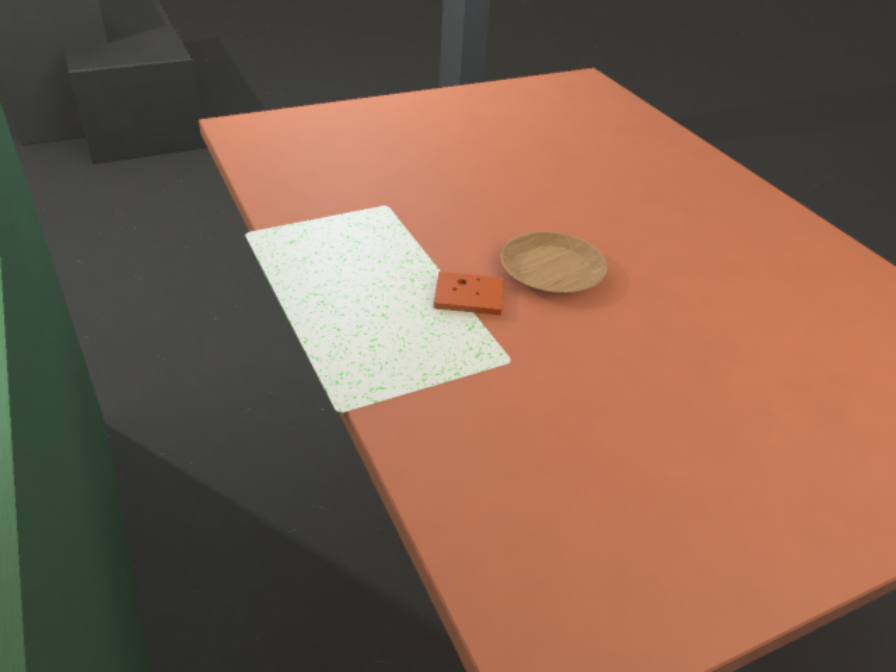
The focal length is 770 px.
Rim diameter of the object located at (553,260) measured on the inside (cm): 13.9
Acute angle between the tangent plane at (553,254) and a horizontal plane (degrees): 0
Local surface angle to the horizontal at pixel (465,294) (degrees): 0
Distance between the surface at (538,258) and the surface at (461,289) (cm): 14.3
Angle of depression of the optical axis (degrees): 40
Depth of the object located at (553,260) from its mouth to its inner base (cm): 1.2
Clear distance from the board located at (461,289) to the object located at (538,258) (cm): 1.0
